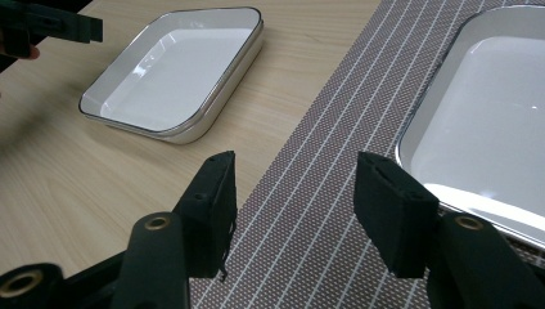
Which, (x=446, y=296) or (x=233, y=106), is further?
(x=233, y=106)

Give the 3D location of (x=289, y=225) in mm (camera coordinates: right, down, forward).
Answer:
(10, 41, 161)

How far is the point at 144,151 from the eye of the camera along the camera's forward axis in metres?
0.234

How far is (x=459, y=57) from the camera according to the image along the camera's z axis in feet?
0.603

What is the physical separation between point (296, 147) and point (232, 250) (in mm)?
78

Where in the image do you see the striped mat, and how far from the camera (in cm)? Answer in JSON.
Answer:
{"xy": [321, 193], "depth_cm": 16.7}

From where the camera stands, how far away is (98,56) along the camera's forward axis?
0.362 metres

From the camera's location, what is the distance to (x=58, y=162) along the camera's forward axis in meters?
0.261

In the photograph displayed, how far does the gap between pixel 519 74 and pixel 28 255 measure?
0.361m

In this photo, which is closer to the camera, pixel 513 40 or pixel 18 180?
pixel 513 40

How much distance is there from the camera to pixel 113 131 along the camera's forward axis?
0.857ft

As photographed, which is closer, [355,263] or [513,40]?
[355,263]

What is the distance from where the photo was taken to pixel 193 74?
0.880ft

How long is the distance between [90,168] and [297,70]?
0.198 meters

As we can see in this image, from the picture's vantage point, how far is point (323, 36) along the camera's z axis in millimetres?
248

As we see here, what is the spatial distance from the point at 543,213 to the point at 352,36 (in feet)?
0.576

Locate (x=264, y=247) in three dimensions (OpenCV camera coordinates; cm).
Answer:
(-0.4, 5.3, 15.9)

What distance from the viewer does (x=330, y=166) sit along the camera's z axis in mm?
175
